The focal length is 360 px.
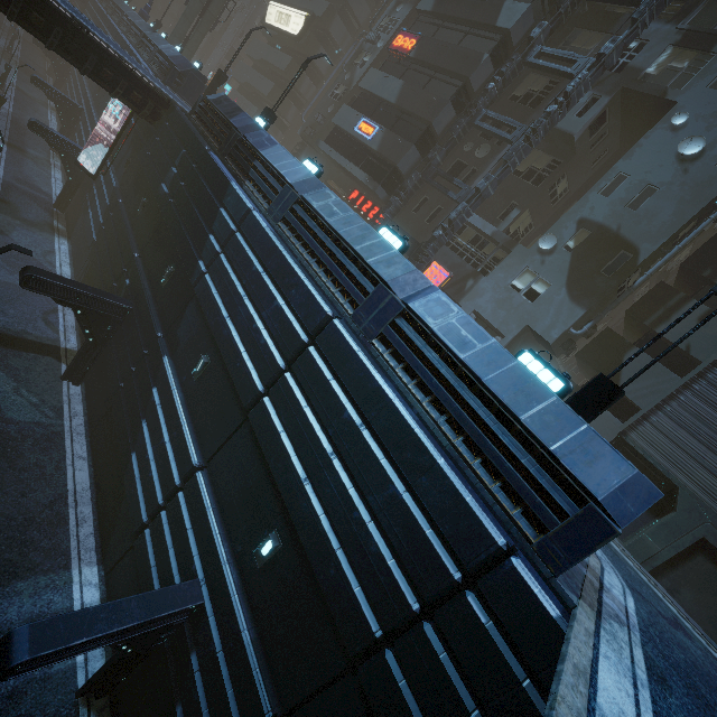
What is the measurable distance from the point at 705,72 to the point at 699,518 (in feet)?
65.0

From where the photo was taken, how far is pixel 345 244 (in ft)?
32.3

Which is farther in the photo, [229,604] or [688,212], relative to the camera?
[688,212]

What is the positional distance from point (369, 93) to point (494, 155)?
10.8 metres

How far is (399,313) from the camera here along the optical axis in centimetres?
823

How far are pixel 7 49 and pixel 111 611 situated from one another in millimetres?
68711

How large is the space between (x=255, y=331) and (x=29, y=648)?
761 cm

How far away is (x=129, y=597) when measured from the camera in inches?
305

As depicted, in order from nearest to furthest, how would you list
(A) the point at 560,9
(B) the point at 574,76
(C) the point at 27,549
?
(C) the point at 27,549 → (B) the point at 574,76 → (A) the point at 560,9

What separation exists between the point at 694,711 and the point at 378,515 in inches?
212

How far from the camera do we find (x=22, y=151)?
29.2 m

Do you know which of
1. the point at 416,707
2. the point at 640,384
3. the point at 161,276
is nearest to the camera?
the point at 416,707

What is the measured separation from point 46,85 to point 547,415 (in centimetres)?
4471

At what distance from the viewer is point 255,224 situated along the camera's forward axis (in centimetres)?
1167

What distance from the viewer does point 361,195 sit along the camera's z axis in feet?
89.4

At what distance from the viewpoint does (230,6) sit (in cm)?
5856

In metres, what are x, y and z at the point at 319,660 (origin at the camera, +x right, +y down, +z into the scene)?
(-0.75, 5.87, 6.97)

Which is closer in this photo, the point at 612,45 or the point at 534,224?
the point at 612,45

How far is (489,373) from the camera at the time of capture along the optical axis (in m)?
6.95

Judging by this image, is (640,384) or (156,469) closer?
(156,469)

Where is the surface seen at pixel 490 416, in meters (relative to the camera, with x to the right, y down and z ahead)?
(2.42, 1.06, 6.59)

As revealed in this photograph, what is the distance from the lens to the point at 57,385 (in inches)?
628

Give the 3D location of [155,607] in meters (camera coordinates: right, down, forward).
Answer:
(-4.50, 5.51, 7.93)
